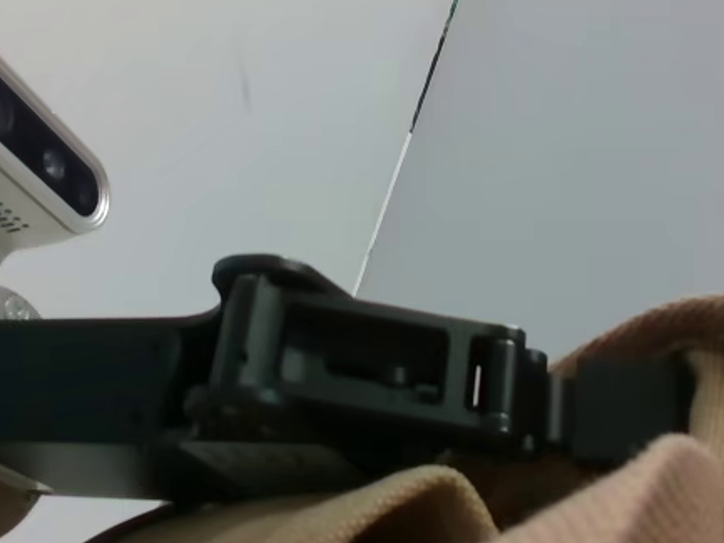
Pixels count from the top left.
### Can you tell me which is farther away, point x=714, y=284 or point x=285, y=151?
Point x=285, y=151

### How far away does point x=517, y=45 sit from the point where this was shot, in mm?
857 millimetres

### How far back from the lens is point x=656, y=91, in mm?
726 millimetres

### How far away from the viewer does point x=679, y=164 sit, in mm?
689 millimetres

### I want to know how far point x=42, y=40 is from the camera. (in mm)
740 millimetres

